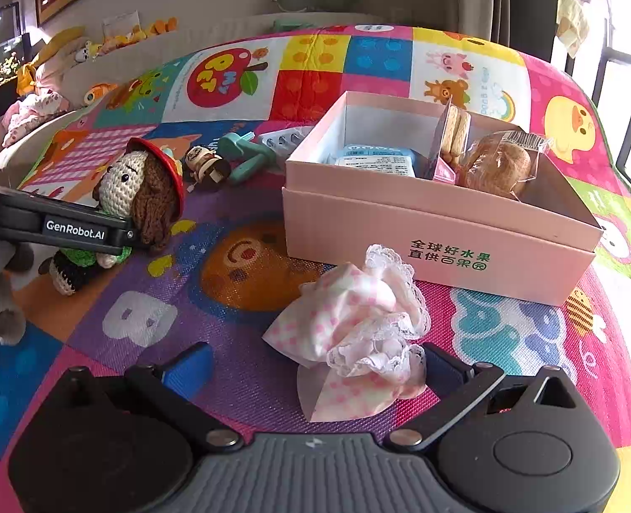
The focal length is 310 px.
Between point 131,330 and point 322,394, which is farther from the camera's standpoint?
point 131,330

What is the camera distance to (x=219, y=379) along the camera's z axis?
0.140 m

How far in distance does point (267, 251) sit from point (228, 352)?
0.264 ft

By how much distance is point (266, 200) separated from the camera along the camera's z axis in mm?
259

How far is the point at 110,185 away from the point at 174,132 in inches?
10.91

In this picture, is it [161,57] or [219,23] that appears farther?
[161,57]

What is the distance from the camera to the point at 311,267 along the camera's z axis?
0.652 feet

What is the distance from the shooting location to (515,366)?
0.458 feet

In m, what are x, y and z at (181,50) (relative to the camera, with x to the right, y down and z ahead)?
(-0.559, -0.877, 1.012)

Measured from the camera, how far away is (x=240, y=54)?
441 mm

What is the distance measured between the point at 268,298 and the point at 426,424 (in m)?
0.133

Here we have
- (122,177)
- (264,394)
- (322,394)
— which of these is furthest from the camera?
(122,177)

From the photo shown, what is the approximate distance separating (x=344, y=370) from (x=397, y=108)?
0.282 meters

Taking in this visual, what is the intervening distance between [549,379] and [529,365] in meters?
0.090

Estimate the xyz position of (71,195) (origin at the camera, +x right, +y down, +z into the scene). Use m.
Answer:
(-0.304, -0.081, 0.296)

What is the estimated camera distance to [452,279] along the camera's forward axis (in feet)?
0.585

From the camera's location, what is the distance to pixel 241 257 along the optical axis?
20.6 cm

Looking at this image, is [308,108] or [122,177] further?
[308,108]

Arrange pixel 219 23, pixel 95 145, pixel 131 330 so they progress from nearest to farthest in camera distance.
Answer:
1. pixel 131 330
2. pixel 95 145
3. pixel 219 23

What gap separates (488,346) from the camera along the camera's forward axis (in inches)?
5.98

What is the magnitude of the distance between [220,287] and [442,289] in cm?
13.9

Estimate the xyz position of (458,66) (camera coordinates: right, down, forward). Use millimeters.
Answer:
(218, -295, 376)

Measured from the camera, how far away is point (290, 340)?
0.388 ft
